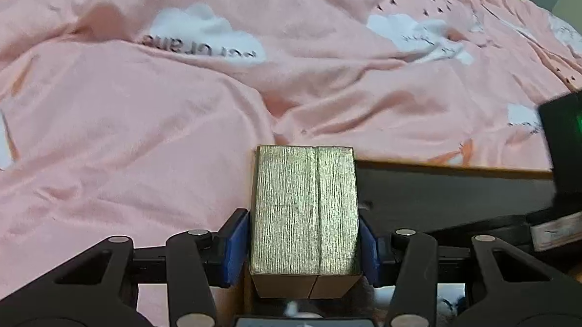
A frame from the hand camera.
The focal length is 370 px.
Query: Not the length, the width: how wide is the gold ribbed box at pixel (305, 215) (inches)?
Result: Maybe 1.5 inches.
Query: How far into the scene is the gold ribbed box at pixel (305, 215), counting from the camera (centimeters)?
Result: 12.9 centimeters from the camera.
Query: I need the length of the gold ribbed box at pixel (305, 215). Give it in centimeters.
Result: I'd put the gold ribbed box at pixel (305, 215) at 6.1 centimeters.
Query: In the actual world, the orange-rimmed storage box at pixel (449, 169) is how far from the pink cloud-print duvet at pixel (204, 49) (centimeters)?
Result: I get 29.7 centimeters.
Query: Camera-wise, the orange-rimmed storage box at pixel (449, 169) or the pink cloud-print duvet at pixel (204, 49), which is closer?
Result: The orange-rimmed storage box is nearer.
